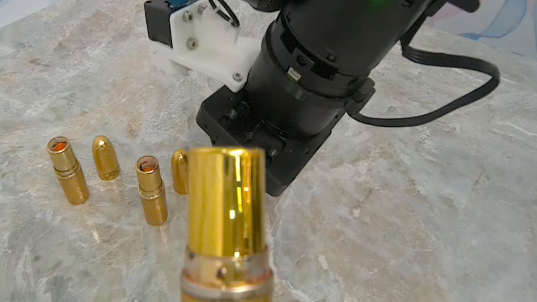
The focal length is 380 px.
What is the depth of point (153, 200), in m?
0.287
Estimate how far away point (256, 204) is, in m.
0.073
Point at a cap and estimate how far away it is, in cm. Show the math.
Pixel: (226, 171)
Edge pixels: (189, 202), (263, 202)
Size in pixels = 263 - 189 = 74 px
Real size ≈ 1.4 cm
Distance from the camera = focal length × real size / size in pixels = 380 × 1.4 / 74 = 7.2 cm
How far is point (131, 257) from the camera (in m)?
0.287
